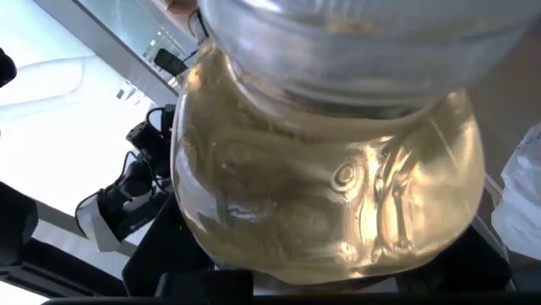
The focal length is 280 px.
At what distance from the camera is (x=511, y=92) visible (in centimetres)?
56.1

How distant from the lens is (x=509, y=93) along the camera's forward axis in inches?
22.19

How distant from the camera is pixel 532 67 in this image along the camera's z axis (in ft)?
1.860

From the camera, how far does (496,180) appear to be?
1.587 ft

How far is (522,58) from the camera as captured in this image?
0.593m

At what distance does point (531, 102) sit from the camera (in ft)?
1.725

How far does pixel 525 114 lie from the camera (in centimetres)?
51.9
